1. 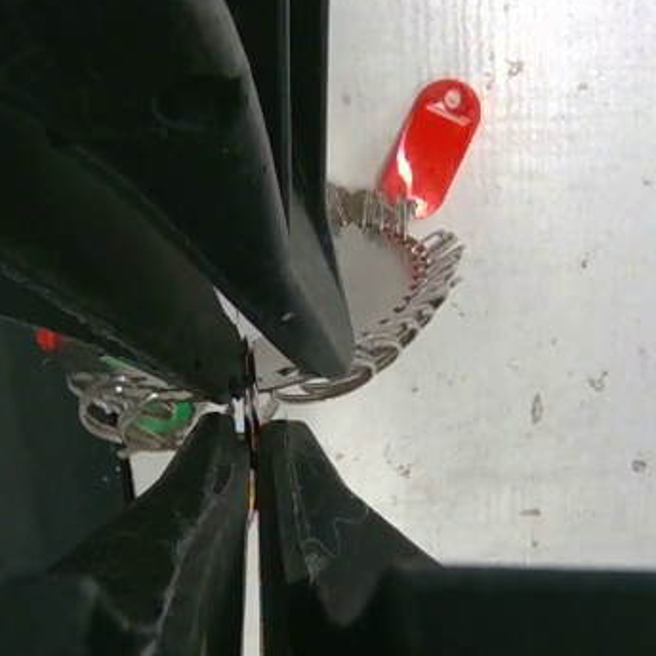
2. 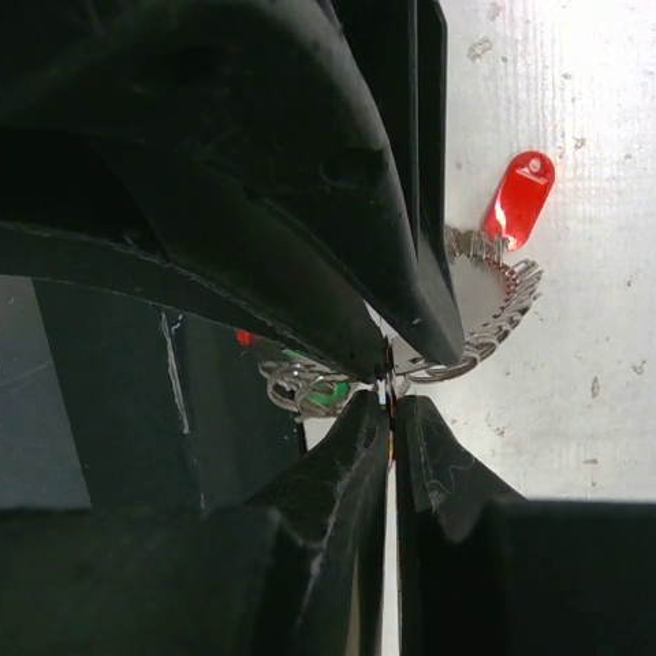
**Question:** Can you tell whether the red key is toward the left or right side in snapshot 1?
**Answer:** right

